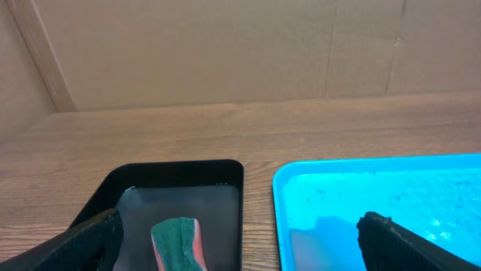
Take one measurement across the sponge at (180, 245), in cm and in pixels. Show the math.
True size ≈ 4.8 cm
Opposite edges: (154, 250), (201, 242)
Size in the image = √((201 − 154)² + (250 − 242)²) = 48 px
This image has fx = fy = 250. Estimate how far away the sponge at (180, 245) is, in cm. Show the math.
Depth = focal length × true size ÷ size in the image = 250 × 4.8 ÷ 48 = 25.0 cm
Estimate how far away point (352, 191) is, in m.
0.326
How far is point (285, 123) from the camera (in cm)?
50.9
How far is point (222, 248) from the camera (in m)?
0.267
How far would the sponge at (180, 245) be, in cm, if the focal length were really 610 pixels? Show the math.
Depth = focal length × true size ÷ size in the image = 610 × 4.8 ÷ 48 = 61.0 cm
